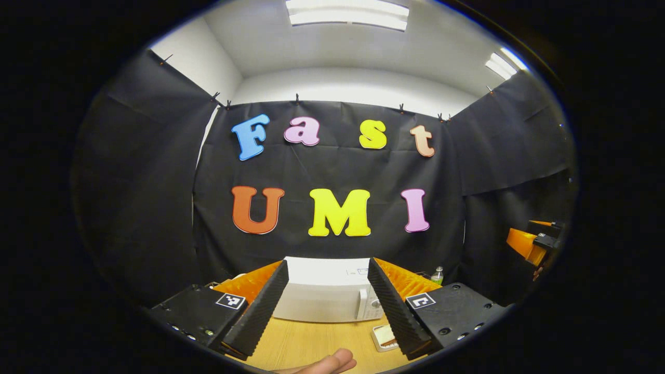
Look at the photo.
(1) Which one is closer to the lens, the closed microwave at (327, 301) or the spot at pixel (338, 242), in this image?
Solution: the closed microwave at (327, 301)
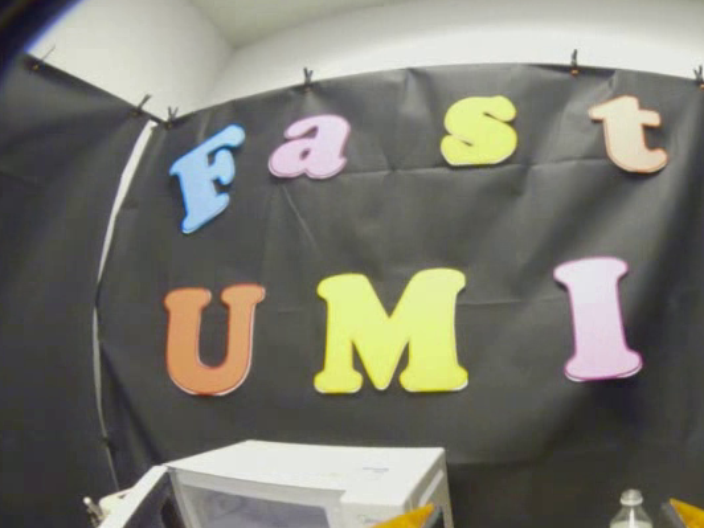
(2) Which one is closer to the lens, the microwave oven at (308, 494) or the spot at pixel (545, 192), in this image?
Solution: the microwave oven at (308, 494)
